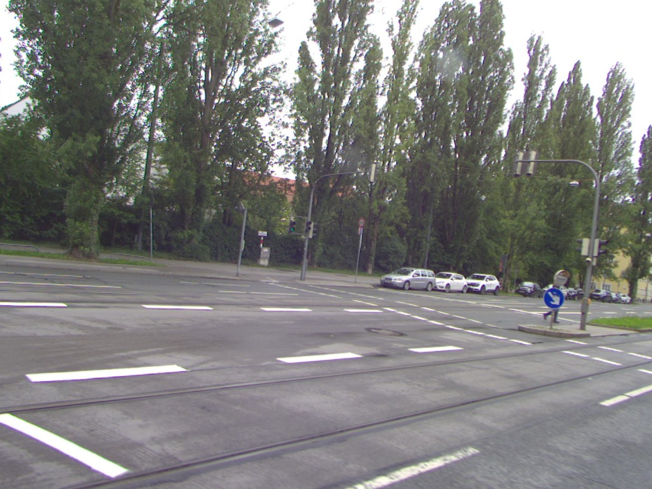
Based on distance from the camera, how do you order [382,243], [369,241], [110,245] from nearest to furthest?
[110,245], [369,241], [382,243]

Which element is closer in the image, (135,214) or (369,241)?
(135,214)

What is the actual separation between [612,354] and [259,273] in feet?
63.0

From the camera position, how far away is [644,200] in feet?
255

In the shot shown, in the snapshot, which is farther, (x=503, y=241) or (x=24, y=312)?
(x=503, y=241)

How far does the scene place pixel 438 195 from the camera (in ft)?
176

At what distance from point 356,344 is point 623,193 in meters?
62.0

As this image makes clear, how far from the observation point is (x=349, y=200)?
41.4 metres

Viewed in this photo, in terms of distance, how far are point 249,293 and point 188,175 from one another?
53.1 feet

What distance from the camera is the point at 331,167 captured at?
3625 centimetres

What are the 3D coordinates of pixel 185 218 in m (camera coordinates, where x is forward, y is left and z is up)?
(31.17, 8.73, 1.54)

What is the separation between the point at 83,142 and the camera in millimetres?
19209

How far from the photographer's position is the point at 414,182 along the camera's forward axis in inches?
1909

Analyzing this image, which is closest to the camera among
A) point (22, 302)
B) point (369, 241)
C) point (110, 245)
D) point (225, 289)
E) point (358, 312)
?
point (22, 302)

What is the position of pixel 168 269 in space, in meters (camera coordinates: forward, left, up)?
(21.71, 6.85, -1.06)

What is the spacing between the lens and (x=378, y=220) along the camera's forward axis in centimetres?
4260

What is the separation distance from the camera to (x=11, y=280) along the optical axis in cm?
1171

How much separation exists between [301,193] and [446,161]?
1568 cm

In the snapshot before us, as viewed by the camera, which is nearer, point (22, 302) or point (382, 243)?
point (22, 302)

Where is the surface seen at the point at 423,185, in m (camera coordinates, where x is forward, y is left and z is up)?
(45.26, -8.78, 5.13)

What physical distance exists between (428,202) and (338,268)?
491 inches

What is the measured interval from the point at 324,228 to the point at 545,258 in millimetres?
36809

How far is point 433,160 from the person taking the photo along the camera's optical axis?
4420 centimetres
